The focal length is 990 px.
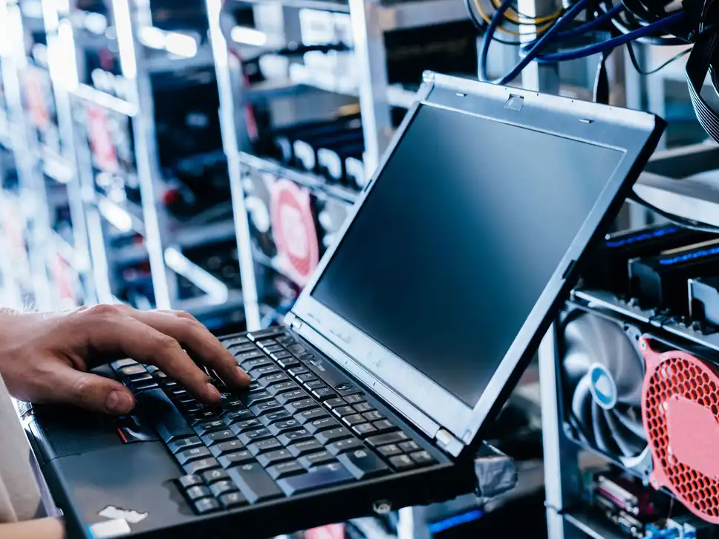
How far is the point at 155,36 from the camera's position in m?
2.28

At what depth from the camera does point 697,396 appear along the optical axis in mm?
831

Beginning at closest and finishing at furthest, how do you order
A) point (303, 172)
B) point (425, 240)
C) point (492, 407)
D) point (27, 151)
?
point (492, 407) < point (425, 240) < point (303, 172) < point (27, 151)

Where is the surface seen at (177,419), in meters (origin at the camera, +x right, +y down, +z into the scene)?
(-0.15, 0.12, 0.81)

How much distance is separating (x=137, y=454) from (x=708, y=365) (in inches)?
18.1

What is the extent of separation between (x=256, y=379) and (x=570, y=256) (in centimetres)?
32

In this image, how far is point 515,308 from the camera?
0.73m

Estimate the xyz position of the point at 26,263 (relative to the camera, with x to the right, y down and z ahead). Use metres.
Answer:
(-1.29, -0.02, 3.84)

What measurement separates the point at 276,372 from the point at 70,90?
6.88ft

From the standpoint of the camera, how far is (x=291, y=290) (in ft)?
6.17

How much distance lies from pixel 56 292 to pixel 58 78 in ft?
3.00

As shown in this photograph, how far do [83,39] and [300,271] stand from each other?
4.36 ft

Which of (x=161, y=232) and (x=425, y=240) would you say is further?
(x=161, y=232)

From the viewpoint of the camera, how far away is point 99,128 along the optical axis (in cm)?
268

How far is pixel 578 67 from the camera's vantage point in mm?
1553

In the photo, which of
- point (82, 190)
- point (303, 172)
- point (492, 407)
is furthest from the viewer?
point (82, 190)

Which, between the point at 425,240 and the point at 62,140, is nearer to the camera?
the point at 425,240

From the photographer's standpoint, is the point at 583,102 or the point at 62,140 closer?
the point at 583,102

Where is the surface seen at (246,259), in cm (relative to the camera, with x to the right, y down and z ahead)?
(-22, -2, 195)

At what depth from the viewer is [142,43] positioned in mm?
2294

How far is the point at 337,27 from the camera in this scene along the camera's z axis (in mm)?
1716

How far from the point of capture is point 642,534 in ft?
3.29

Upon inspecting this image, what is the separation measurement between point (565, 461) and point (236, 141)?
3.26 ft
